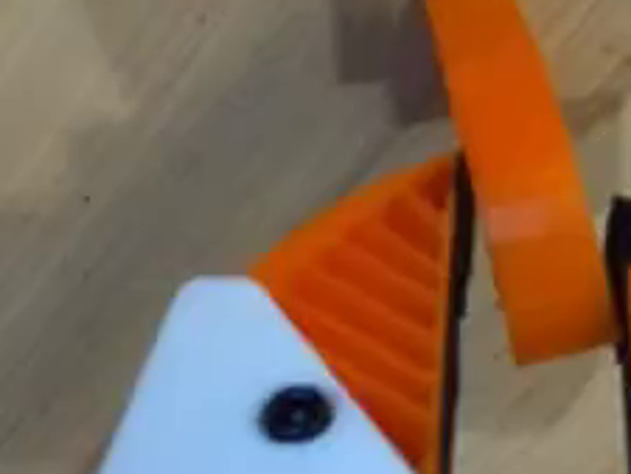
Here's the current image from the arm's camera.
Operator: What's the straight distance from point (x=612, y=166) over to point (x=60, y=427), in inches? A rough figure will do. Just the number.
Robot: 6
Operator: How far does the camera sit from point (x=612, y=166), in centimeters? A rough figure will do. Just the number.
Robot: 26
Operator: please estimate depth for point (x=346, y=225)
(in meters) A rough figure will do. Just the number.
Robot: 0.18
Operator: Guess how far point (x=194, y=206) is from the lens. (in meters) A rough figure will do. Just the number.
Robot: 0.26
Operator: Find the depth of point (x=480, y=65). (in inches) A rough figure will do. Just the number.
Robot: 8
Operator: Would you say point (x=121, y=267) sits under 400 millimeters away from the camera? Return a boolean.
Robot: True
